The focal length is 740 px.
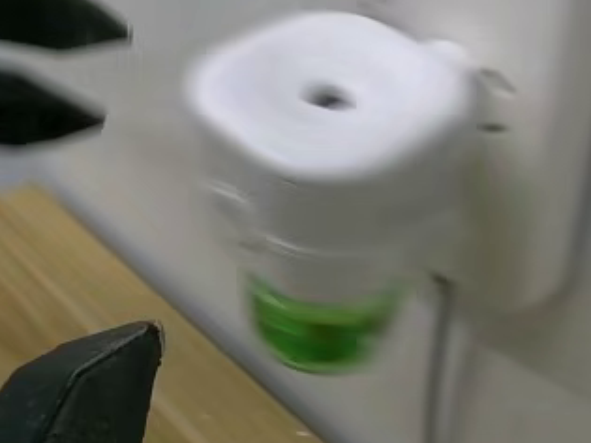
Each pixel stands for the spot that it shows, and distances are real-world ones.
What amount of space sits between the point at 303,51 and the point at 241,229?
0.045 meters

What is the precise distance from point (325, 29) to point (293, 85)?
2.1cm

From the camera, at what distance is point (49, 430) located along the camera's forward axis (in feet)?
0.231

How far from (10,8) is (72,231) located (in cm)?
32.0

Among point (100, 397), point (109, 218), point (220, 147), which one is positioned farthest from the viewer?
point (109, 218)

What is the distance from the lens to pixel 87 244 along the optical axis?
0.588 meters

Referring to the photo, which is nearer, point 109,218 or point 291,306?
point 291,306

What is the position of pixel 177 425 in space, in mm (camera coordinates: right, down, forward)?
(-67, 115, 417)

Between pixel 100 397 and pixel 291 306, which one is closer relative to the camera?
pixel 100 397

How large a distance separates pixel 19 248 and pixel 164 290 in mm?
130

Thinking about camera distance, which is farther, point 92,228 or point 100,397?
point 92,228

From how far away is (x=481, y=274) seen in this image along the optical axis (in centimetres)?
22.8

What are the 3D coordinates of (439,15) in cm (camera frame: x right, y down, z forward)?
(3.9, -5.6, 20.2)

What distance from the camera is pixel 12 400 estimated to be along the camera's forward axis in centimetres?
7.5

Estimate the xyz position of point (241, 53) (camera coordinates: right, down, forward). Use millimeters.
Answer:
(-13, -39, 176)

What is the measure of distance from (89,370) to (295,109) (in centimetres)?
9.8

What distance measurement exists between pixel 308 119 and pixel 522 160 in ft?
0.223

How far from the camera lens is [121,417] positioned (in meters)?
0.088

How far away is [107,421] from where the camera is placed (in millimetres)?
84

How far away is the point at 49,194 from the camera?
2.172 ft

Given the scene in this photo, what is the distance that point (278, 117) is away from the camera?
166 mm

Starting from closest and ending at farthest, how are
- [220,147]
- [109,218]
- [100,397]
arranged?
[100,397]
[220,147]
[109,218]

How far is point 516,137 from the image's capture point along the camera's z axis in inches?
7.76
